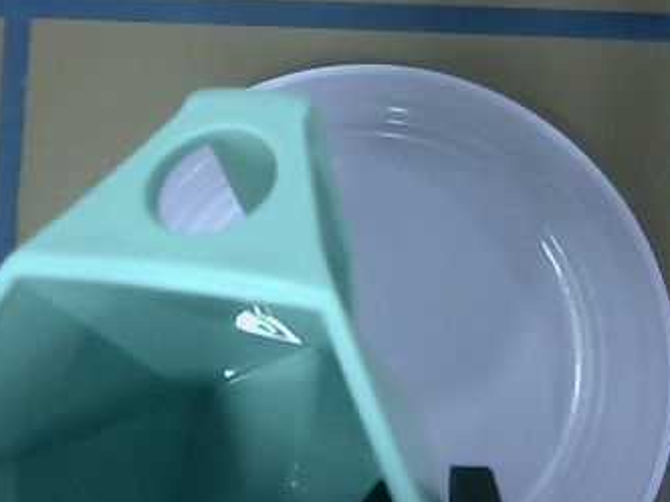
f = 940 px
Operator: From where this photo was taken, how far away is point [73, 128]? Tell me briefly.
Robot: Point [73, 128] is at a depth of 33.0cm.
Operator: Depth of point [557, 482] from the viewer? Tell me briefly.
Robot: From the lens, point [557, 482] is about 31.7cm away.
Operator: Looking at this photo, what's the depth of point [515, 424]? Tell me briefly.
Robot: From the viewpoint of this photo, point [515, 424] is 32.0cm away.
